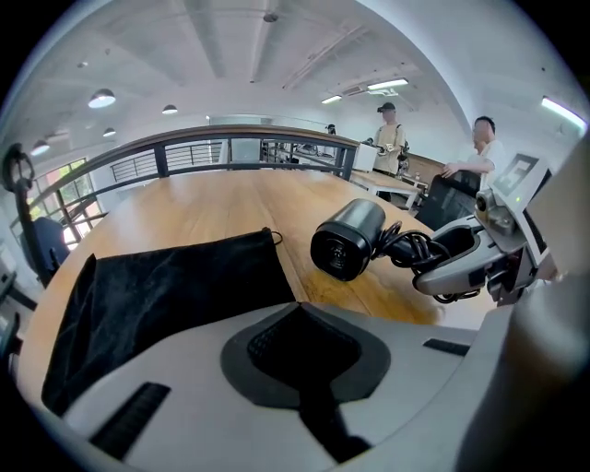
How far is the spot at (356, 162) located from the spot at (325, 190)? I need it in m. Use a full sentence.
Measured point to point, the spot at (356, 162) and the spot at (325, 190) are 1.038 m apart.

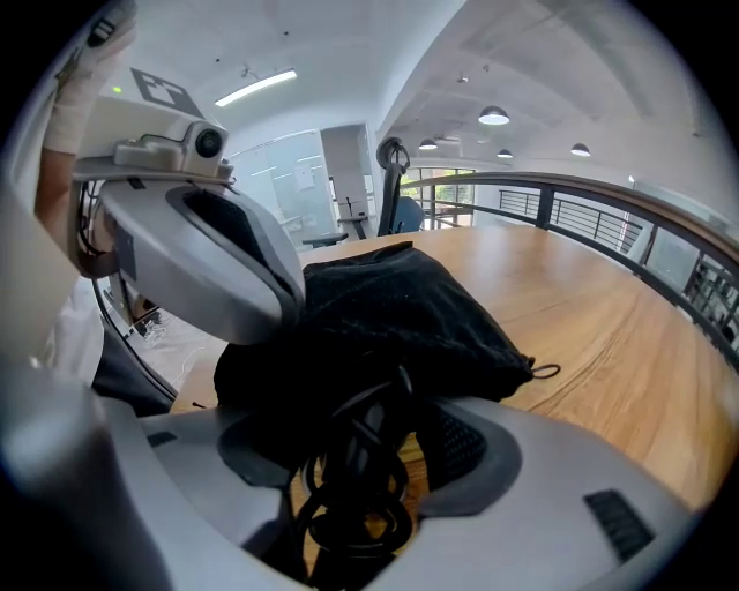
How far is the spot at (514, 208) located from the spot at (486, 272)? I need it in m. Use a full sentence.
Measured point to point, the spot at (514, 208) and the spot at (486, 272) are 6.752 m apart.

